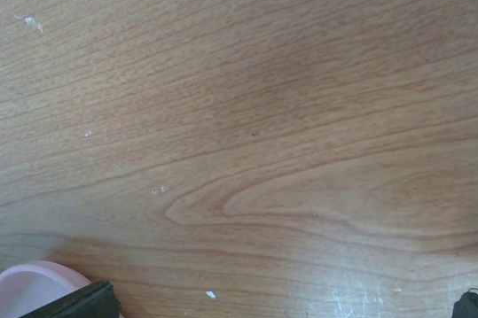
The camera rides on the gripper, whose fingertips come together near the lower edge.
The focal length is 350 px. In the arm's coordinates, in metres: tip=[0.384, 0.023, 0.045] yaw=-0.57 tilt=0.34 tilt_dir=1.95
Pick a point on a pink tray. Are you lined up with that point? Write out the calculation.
Pink tray: pixel (32, 284)
Spot straight below the gripper: (314, 254)
Offset right in the picture: about -0.135 m
Offset up in the picture: about -0.032 m
Picture right, in the arm's axes = (cos(yaw), sin(yaw)) = (cos(-0.57), sin(-0.57)) = (0.842, -0.540)
Picture up, in the arm's axes = (-sin(yaw), cos(yaw)) = (0.540, 0.842)
Move = offset right * picture right + offset up * picture up = -0.135 * (0.842, -0.540) + (-0.032) * (0.540, 0.842) = (-0.131, 0.046) m
Target = tip + move = (0.384, 0.023) + (-0.131, 0.046) = (0.253, 0.069) m
Length of the move = sqrt((-0.131)^2 + 0.046^2) = 0.139 m
Lined up (within 0.02 m)? 0.139 >= 0.02, so no
